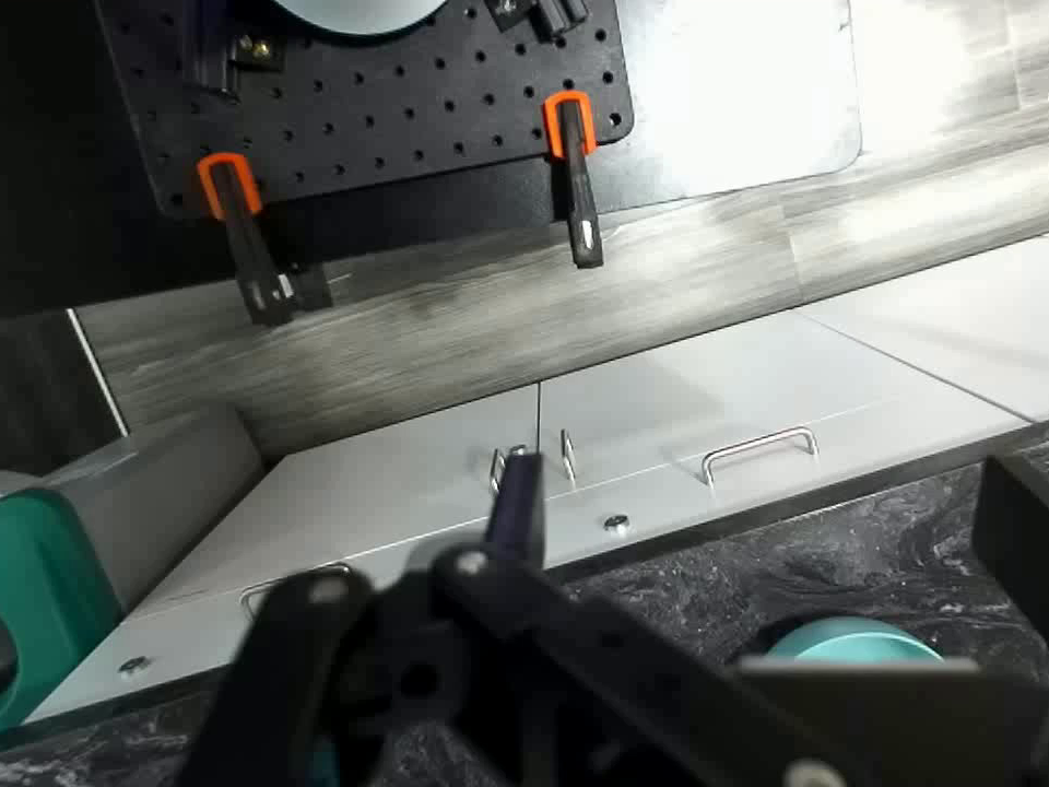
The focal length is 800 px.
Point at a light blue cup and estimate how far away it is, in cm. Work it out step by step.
Pixel: (847, 641)
Endpoints: (779, 640), (919, 640)
Size in the image = 919 - 779 = 140 px
Actual size ≈ 10.1 cm
Depth = focal length × actual size / size in the image = 800 × 10.1 / 140 = 57.7 cm
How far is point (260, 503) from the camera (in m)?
1.129
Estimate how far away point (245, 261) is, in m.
0.496
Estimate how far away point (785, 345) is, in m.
1.154
